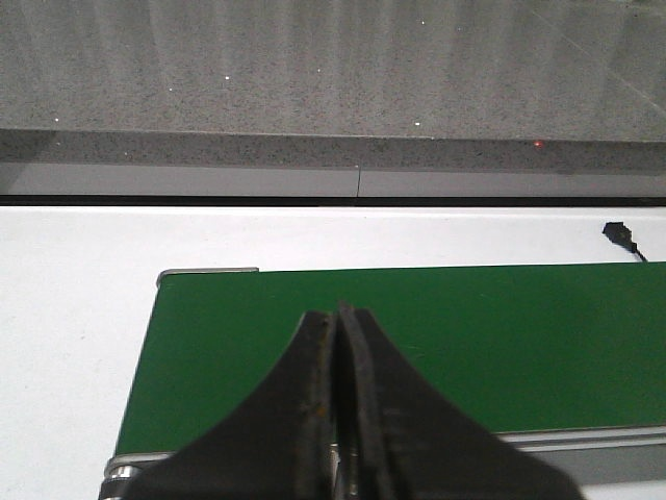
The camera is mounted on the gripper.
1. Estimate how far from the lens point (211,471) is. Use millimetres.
57 millimetres.
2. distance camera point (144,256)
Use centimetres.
52.9 centimetres.
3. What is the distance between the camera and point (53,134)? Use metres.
0.541 metres.
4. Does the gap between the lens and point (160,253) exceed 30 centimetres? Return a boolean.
True
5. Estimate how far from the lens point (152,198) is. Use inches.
23.9 inches.
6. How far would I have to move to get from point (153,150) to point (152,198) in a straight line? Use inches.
2.8 inches.
